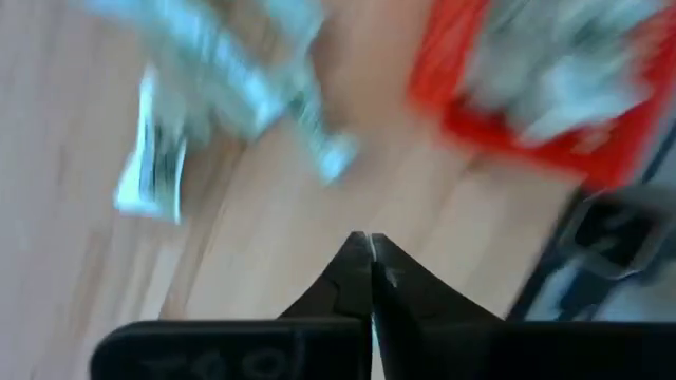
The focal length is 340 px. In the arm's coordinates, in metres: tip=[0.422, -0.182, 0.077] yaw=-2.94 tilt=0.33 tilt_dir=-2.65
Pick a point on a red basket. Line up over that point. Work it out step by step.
Red basket: pixel (606, 165)
Going straight down, the gripper lands at: (315, 196)
Error right in the picture ≈ 0.129 m
Error up in the picture ≈ 0.018 m
Picture right, in the arm's axes = (cos(yaw), sin(yaw)) = (cos(-2.94), sin(-2.94)) = (-0.980, -0.200)
Picture up, in the arm's axes = (-sin(yaw), cos(yaw)) = (0.200, -0.980)
Move = error right × picture right + error up × picture up = 0.129 × (-0.980, -0.200) + 0.018 × (0.200, -0.980) = (-0.123, -0.043) m
New position = tip + move = (0.422, -0.182) + (-0.123, -0.043) = (0.299, -0.225) m
Length of the move = √((-0.123)² + (-0.043)²) = 0.130 m
Already lined up (within 0.02 m)? 0.130 ≥ 0.02, so no
